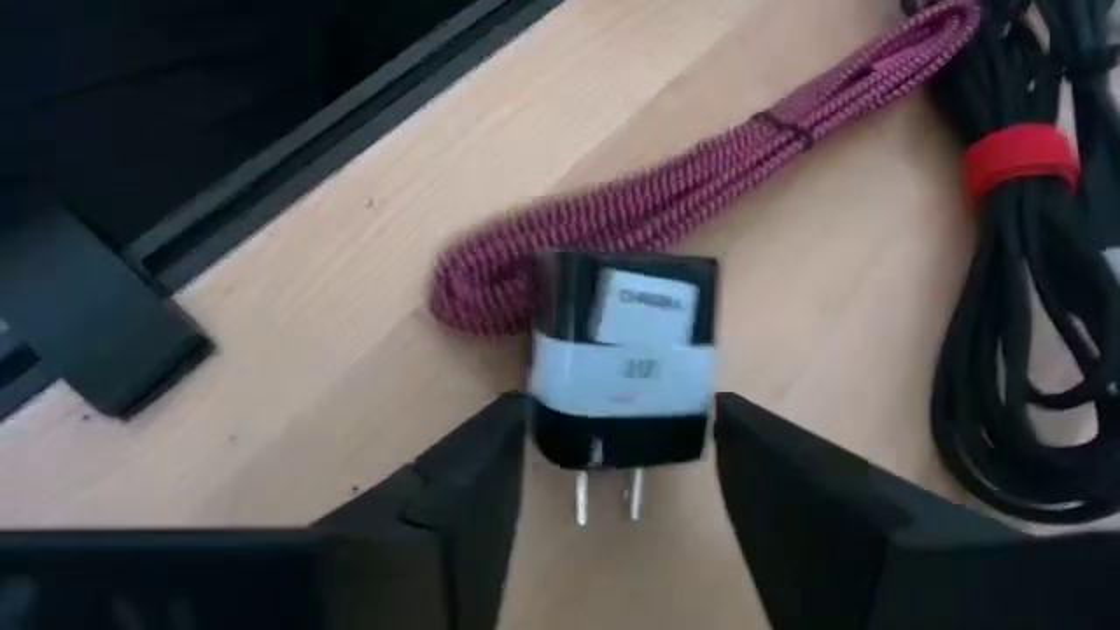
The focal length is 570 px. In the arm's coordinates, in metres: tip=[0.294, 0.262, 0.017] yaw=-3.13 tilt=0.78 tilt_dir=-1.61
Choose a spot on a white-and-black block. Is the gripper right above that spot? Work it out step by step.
White-and-black block: at (623, 385)
Spot straight below the gripper: (616, 414)
Error right in the picture: about 0.000 m
Error up in the picture: about 0.003 m
Picture right, in the arm's axes = (cos(yaw), sin(yaw)) = (cos(-3.13), sin(-3.13)) = (-1.000, -0.012)
Picture up, in the arm's axes = (-sin(yaw), cos(yaw)) = (0.012, -1.000)
Move = error right * picture right + error up * picture up = 0.000 * (-1.000, -0.012) + 0.003 * (0.012, -1.000) = (0.000, -0.003) m
Target = tip + move = (0.294, 0.262) + (0.000, -0.003) = (0.294, 0.259) m
Distance to move = sqrt(0.000^2 + (-0.003)^2) = 0.003 m
Lined up (within 0.02 m)? 0.003 < 0.02, so yes
